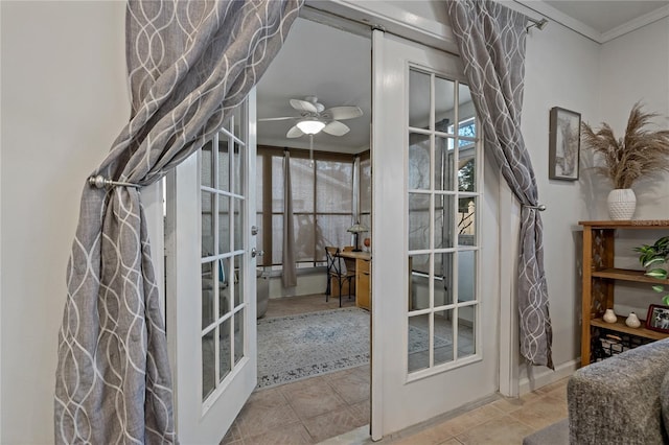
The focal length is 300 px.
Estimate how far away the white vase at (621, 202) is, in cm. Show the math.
Edges: (621, 188), (621, 220)
True size ≈ 21.9 cm
Size in the image = 220 − 188 = 32 px
Depth = focal length × true size / size in the image = 300 × 21.9 / 32 = 205.3 cm
